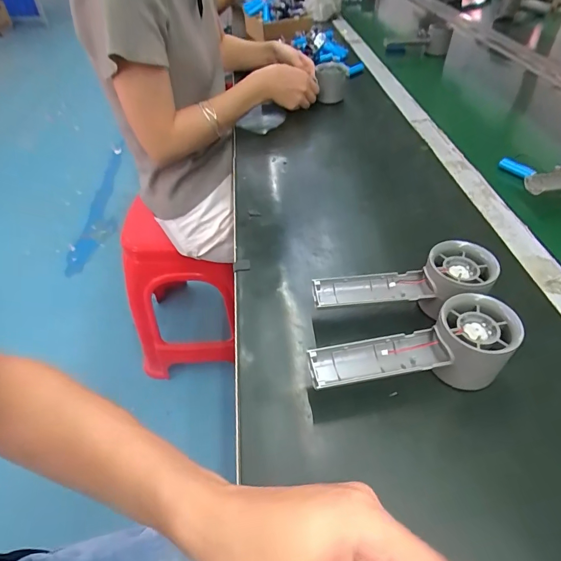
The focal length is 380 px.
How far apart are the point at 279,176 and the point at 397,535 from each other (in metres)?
0.473

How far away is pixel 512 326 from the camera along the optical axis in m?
0.285

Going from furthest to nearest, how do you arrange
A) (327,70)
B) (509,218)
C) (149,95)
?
(327,70) > (149,95) > (509,218)

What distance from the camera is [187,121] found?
2.032ft

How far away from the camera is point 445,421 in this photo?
0.306m

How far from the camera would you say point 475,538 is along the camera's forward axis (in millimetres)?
286

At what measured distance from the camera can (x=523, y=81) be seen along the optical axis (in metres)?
1.296

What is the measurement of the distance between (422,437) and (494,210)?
1.010ft

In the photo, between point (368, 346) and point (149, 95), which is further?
point (149, 95)

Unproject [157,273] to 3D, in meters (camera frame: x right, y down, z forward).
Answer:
(-0.286, -0.016, 0.888)

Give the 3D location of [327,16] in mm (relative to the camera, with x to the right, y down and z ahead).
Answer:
(141, -787, 1141)

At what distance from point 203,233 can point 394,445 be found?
0.561 m

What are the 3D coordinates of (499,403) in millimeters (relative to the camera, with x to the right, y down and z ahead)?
(173, 97, 302)

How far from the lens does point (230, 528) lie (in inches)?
7.26

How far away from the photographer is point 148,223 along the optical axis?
0.814m

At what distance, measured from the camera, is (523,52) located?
121.6cm

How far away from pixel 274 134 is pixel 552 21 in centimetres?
110.0

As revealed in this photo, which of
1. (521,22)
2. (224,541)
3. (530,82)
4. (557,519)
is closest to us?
(224,541)

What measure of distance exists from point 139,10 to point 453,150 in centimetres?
47.6

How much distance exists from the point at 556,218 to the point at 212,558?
23.75 inches

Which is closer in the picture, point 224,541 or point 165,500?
point 224,541

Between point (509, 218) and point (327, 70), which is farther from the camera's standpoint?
point (327, 70)

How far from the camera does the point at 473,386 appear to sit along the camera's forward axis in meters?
0.307
